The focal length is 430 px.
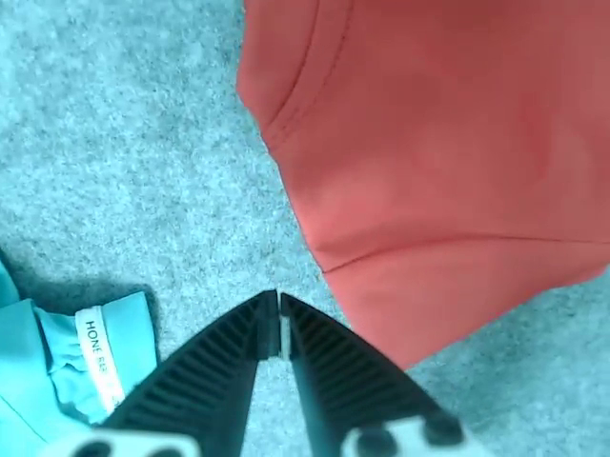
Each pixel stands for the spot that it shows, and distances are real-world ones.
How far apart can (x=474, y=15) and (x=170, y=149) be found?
11.7 cm

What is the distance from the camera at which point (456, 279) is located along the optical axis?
7.59 inches

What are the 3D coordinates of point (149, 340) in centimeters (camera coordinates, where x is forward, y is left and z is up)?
(19.0, 6.8, -4.9)

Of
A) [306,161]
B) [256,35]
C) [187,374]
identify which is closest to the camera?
[187,374]

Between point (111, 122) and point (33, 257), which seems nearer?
point (111, 122)

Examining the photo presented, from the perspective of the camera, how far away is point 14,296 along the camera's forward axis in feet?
0.60

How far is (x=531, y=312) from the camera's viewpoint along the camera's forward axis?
209mm

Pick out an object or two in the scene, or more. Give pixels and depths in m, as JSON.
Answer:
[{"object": "teal shirt", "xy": [58, 371], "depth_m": 0.186}, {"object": "red shirt", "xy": [429, 143], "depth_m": 0.166}]

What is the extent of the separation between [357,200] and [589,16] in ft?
0.34

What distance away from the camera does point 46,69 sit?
147 mm

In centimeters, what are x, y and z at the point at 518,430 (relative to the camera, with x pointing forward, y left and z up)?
(24.7, -12.3, -11.6)

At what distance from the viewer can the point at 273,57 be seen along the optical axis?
0.15m

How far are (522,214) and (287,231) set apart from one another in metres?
0.10

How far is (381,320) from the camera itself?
0.663 ft

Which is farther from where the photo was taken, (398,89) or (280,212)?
(280,212)

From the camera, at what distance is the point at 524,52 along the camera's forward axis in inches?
5.99

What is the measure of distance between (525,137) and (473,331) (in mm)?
96

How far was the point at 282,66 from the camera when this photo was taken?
0.495 feet
